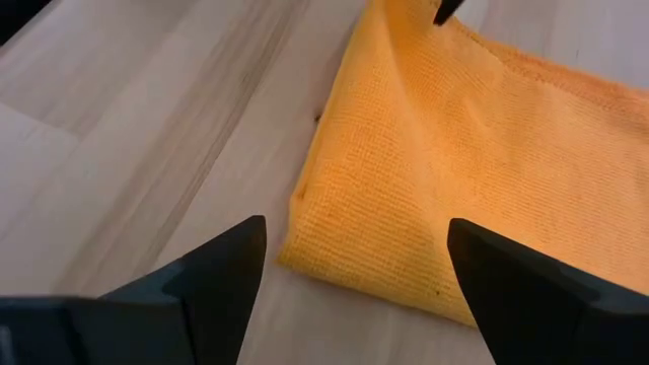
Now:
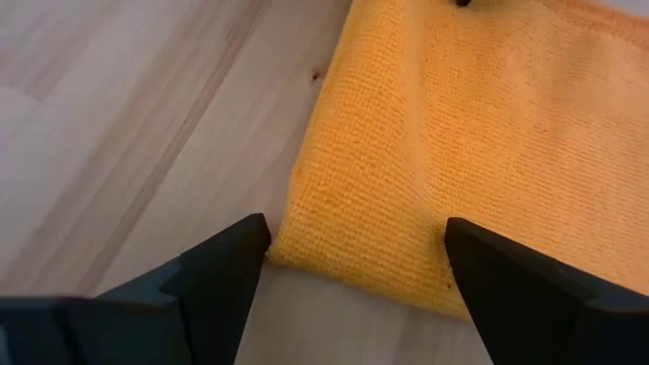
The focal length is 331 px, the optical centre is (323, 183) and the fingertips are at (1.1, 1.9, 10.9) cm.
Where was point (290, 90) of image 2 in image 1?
[295, 129]
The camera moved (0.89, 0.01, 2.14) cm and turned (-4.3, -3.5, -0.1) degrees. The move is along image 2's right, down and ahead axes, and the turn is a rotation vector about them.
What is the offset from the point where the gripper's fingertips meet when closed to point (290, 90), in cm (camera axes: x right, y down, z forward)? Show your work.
Same point in image 1: (295, 129)
Lens distortion: small
With the camera's turn undone = (295, 129) rotated by (4.3, 3.5, 0.1) degrees = (315, 103)
Disparity in x = 315 − 290 = 25 px
Pixels from centre = 315 − 323 = -8 px
Depth = (focal length × move right − pixels from centre × move ahead) ÷ disparity = (331 × 0.89 − (-8) × 2.14) ÷ 25 = (294.59 − (-17.12)) ÷ 25 = 311.71 ÷ 25 = 12.5 cm
Right of the camera = (x − centre x) × depth ÷ focal length = (290 − 323) × 12.5 ÷ 331 = -1.2 cm
Down from the camera = (y − centre y) × depth ÷ focal length = (90 − 183) × 12.5 ÷ 331 = -3.5 cm
Offset = (right, down, depth) − fingertips = (-1.2, -3.5, 12.5) − (1.1, 1.9, 10.9) = (-2.3, -5.4, 1.6) cm
Between the fingers? no
